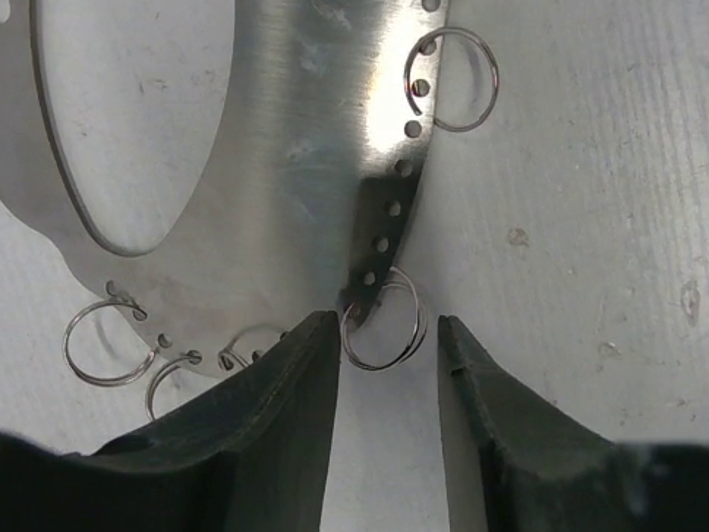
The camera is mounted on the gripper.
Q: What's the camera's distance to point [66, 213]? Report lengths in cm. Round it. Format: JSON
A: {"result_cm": 17}
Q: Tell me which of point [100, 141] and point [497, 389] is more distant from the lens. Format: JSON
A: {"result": "point [100, 141]"}
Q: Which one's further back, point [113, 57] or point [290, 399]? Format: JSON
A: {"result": "point [113, 57]"}
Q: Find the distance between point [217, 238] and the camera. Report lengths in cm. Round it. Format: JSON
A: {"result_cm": 17}
